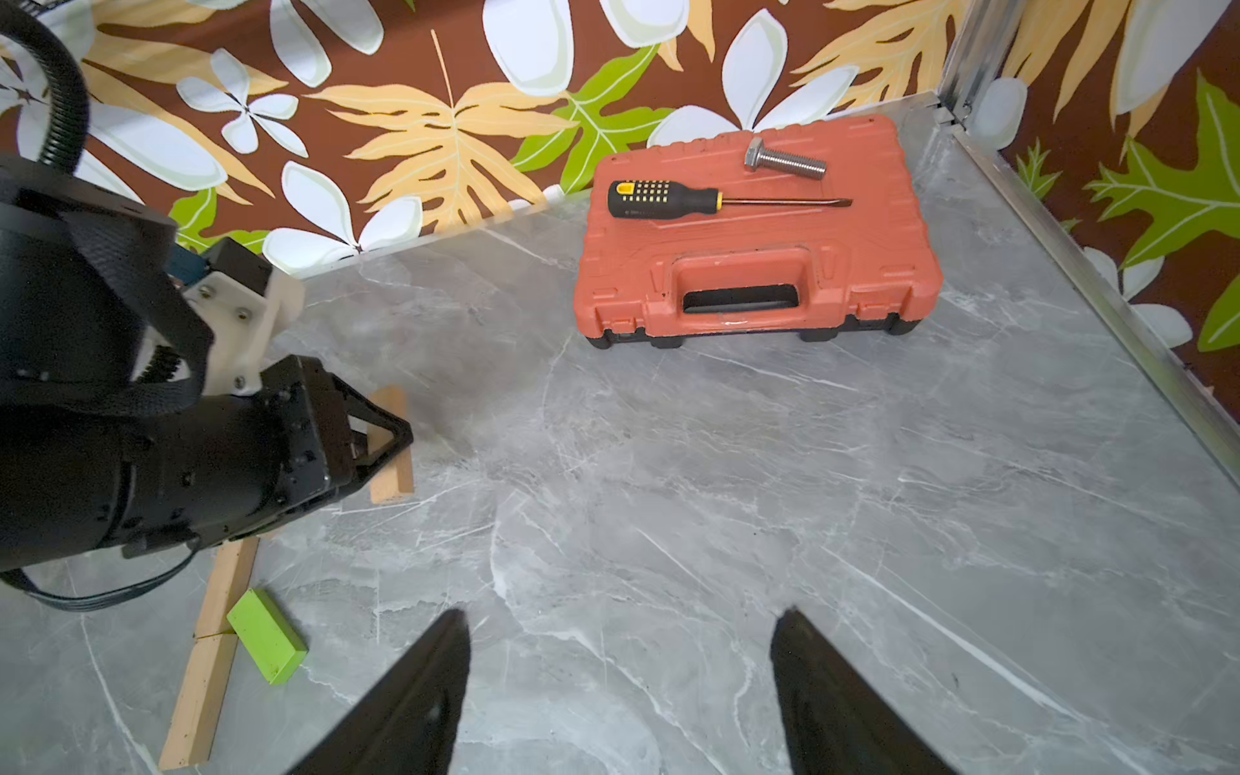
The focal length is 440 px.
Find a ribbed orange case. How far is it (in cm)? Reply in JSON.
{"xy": [750, 269], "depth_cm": 34.0}
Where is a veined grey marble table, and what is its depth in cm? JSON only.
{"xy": [737, 502], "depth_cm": 31.1}
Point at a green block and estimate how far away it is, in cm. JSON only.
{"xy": [266, 634], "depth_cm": 32.7}
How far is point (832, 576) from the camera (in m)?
0.278
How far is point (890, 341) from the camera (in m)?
0.340
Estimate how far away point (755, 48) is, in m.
0.434
